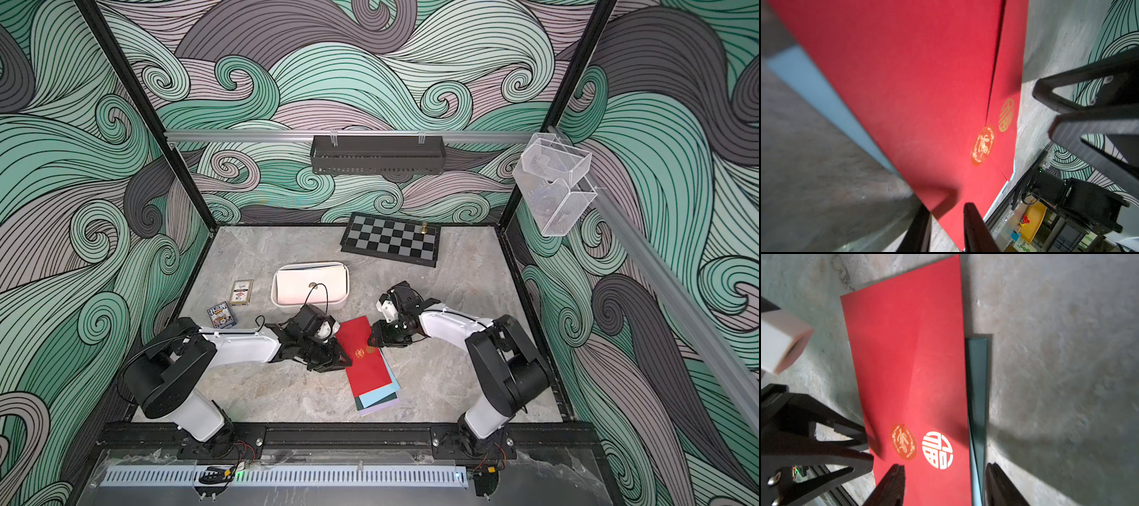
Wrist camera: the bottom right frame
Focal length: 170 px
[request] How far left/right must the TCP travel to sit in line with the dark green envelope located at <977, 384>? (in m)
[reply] 0.021m to the right
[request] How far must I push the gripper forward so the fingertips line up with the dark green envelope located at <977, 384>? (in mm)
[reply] 27mm
